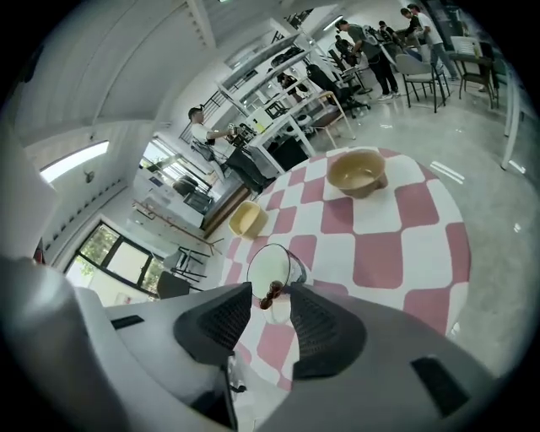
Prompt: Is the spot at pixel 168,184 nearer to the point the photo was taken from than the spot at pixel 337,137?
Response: nope

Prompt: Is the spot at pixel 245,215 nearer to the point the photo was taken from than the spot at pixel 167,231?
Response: yep

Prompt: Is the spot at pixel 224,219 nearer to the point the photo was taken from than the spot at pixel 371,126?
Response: nope

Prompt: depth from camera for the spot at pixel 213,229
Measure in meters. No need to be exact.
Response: 2.8

